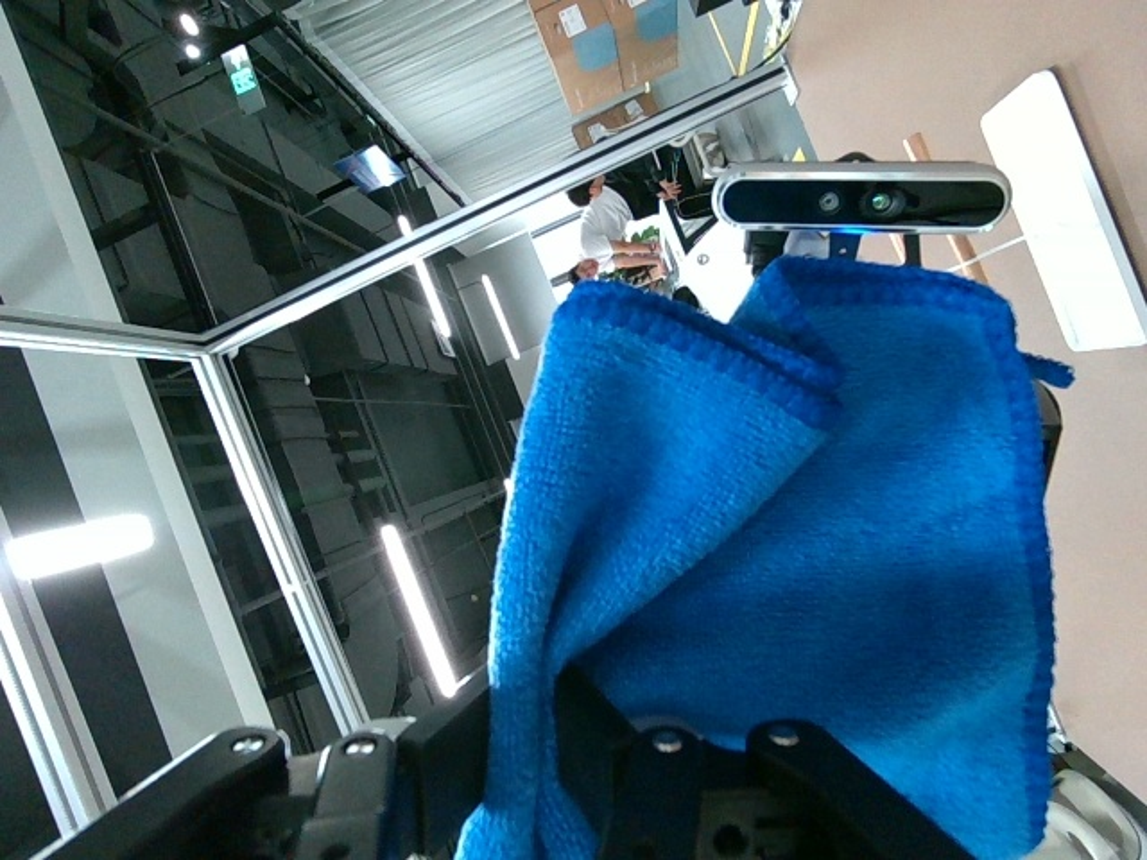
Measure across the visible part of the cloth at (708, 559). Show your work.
Actual size ≈ 12.3 cm
Endpoints: (499, 559), (1047, 559)
Size in the image = 1047 − 499 = 548 px
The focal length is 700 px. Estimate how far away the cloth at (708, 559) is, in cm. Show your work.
Depth = focal length × actual size / size in the image = 700 × 12.3 / 548 = 15.7 cm
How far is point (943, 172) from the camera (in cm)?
25.0
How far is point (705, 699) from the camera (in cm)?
15.8
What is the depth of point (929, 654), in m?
0.16
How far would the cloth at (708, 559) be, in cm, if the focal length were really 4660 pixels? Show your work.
Depth = focal length × actual size / size in the image = 4660 × 12.3 / 548 = 104.6 cm
